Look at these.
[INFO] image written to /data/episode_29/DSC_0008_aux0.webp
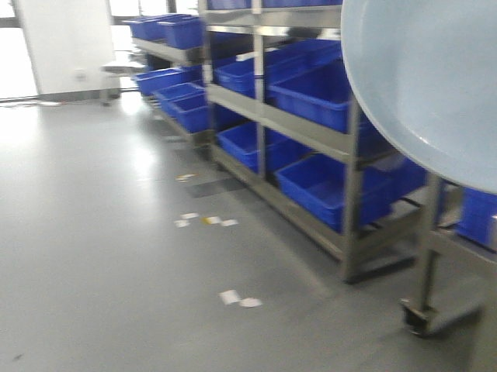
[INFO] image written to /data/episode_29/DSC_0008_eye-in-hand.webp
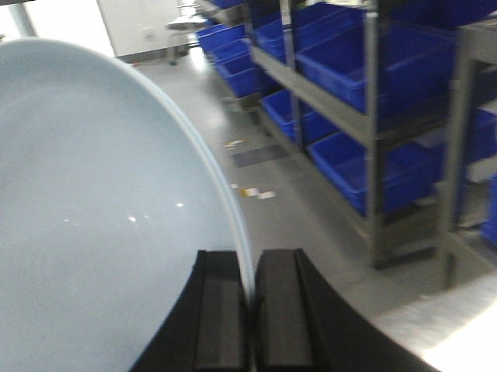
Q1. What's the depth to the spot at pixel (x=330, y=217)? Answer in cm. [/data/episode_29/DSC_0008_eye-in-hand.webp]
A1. 174 cm

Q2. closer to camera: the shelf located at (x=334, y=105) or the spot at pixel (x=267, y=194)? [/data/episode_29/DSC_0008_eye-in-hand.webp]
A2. the shelf located at (x=334, y=105)

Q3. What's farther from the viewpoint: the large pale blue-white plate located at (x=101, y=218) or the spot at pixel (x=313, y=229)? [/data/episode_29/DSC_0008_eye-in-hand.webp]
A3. the spot at pixel (x=313, y=229)

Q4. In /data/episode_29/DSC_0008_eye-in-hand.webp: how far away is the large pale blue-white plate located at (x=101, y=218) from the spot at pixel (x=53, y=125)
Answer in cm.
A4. 4 cm

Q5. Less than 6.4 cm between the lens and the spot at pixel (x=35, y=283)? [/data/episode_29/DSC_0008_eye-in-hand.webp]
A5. nope

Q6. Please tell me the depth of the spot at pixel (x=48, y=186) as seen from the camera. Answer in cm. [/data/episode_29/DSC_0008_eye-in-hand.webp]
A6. 16 cm

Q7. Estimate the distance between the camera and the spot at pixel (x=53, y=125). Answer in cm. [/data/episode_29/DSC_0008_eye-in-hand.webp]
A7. 15 cm

